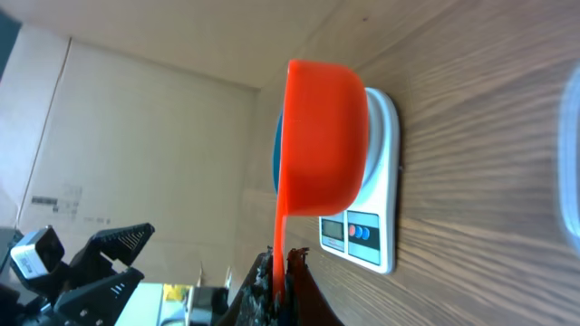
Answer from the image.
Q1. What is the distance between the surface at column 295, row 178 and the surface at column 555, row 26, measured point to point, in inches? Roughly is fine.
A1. 9

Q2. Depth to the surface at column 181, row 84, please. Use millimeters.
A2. 1046

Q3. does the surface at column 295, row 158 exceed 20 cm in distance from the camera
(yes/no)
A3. No

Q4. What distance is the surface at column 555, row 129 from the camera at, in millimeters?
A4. 193

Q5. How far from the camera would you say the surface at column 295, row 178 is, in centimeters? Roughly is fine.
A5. 10

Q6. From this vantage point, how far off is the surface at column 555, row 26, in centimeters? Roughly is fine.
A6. 20

